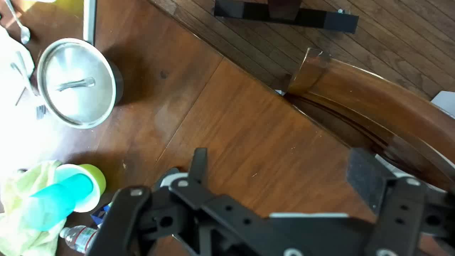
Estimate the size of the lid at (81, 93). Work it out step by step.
Actual size ≈ 19.3 cm
Edge pixels: (58, 40), (95, 125)
Apparent size = √((95 − 58)² + (125 − 40)²) = 93 px
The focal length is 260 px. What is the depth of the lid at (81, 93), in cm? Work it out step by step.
Distance from the camera = focal length × actual size ÷ apparent size = 260 × 19.3 ÷ 93 = 54.0 cm
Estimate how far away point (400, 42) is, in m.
1.195
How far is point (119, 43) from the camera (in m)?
0.624
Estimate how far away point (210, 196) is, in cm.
10.6
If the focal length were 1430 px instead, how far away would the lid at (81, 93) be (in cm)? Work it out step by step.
Distance from the camera = focal length × actual size ÷ apparent size = 1430 × 19.3 ÷ 93 = 296.8 cm
